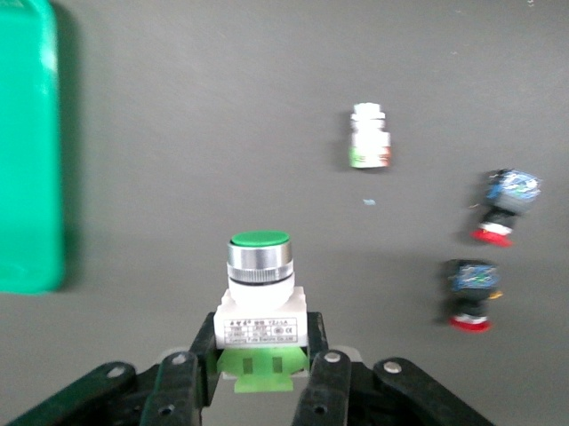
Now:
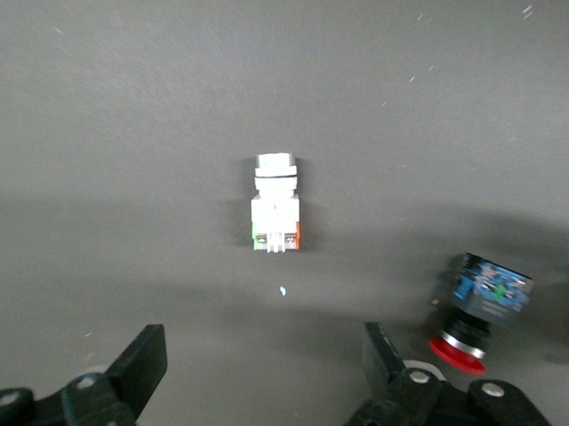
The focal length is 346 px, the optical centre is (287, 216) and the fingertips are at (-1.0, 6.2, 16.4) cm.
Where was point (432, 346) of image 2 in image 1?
[472, 235]
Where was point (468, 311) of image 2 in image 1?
[497, 205]
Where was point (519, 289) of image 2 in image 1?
[534, 186]
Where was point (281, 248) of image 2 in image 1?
[373, 164]
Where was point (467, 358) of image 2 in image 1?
[496, 236]
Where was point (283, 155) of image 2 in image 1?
[373, 105]
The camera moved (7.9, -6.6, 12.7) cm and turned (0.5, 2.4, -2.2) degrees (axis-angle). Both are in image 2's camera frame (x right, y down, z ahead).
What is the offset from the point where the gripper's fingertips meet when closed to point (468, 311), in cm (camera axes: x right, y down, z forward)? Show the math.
Same point in image 1: (497, 205)
Lens distortion: small
Corrected for the turn = (497, 205) rotated by (-0.5, -2.4, 2.2) degrees = (478, 216)
Parallax in y = 216 - 311 = -95 px
Pixels from centre = 216 - 216 = 0 px
Depth = (focal length * move down - pixels from centre * move ahead) / parallax = (346 * (-6.6) - 0 * 12.7) / (-95) = (-2283.6 - 0) / (-95) = -2283.6 / (-95) = 24.0 cm
Right of the camera: about 12.7 cm
Down from the camera: about 6.7 cm
Offset = (right, down, depth) - fingertips = (12.7, 6.7, 24.0) - (-1.0, 6.2, 16.4) = (13.7, 0.5, 7.6) cm
Would the fingertips close on that exact spot? no
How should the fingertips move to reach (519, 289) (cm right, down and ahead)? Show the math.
Same point in image 1: (534, 186)
Lens distortion: small
Corrected for the turn = (534, 186) rotated by (-0.5, -2.4, 2.2) degrees = (513, 199)
Parallax in y = 199 - 289 = -90 px
Pixels from centre = 199 - 216 = -17 px
Depth = (focal length * move down - pixels from centre * move ahead) / parallax = (346 * (-6.6) - (-17) * 12.7) / (-90) = (-2283.6 - (-215.9)) / (-90) = -2067.7 / (-90) = 23.0 cm
Right of the camera: about 15.7 cm
Down from the camera: about 4.9 cm
Offset = (right, down, depth) - fingertips = (15.7, 4.9, 23.0) - (-1.0, 6.2, 16.4) = (16.7, -1.3, 6.6) cm
Would the fingertips close on that exact spot? no
